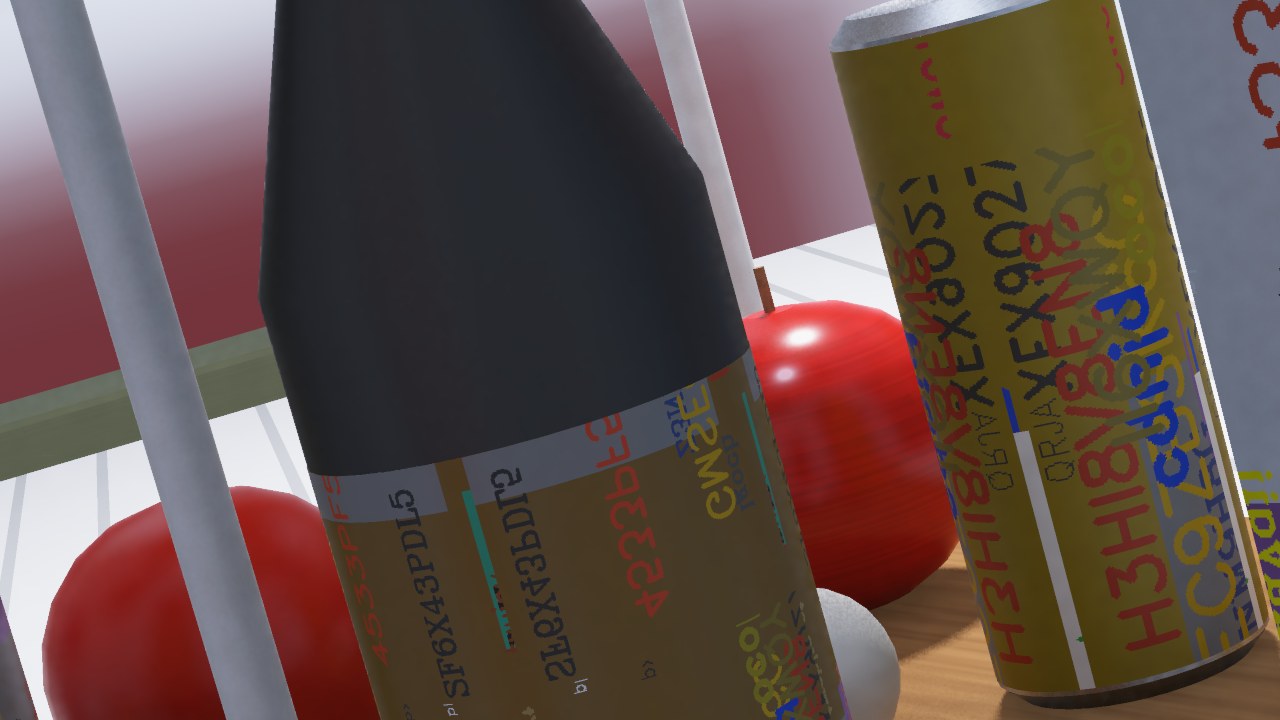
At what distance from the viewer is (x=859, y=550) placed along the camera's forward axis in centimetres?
70.0

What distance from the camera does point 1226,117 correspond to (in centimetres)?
49.7

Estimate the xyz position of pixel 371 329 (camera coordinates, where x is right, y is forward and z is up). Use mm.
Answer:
(-33, 402, 4)

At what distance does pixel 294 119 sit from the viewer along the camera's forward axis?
411 mm

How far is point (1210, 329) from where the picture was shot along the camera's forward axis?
513mm

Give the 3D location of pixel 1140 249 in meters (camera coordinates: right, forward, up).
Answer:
(0.091, 0.597, 0.020)

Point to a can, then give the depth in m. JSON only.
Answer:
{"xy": [1052, 344], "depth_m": 0.593}

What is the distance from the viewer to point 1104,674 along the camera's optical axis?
1.978 feet

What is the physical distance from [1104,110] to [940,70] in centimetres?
3.1

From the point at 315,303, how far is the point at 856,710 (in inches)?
8.69

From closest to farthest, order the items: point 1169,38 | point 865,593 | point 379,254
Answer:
point 379,254 < point 1169,38 < point 865,593

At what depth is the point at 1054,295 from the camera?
1.939 feet

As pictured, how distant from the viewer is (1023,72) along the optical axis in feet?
1.921

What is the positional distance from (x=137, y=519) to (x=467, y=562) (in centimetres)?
29.5

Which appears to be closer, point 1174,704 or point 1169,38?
point 1169,38

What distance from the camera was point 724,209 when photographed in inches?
34.58

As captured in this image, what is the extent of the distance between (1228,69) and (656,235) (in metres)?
0.126
